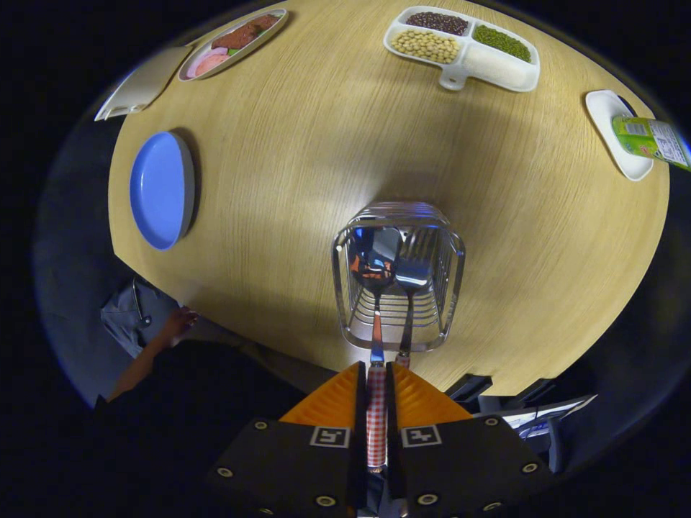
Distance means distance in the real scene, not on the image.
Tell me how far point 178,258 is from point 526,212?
50.9 centimetres

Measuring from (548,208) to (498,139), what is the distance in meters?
0.093

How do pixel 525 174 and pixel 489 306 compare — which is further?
pixel 489 306

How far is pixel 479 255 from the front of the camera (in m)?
0.209

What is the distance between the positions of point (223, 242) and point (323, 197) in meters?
0.167

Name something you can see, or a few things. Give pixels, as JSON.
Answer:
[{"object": "white dish", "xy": [604, 126]}, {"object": "blue plate", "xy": [157, 190]}, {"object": "green packet", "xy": [653, 141]}, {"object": "spoon", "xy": [373, 262]}, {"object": "wire cutlery holder", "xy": [398, 276]}]

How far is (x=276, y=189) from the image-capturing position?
0.787 feet

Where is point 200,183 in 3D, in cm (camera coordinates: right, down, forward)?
(-20.2, -11.8, 26.4)

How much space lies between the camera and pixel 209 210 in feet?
0.914

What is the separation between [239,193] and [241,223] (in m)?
0.042

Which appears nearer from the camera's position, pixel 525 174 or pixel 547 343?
pixel 525 174

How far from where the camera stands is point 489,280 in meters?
0.217

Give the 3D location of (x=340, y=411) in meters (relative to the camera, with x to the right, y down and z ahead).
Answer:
(-0.005, 0.076, 0.082)

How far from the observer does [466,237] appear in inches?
8.08

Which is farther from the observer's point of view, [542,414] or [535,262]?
[542,414]

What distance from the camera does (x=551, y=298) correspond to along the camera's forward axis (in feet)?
0.656

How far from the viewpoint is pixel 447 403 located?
0.080 m

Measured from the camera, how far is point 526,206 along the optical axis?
17.1 centimetres
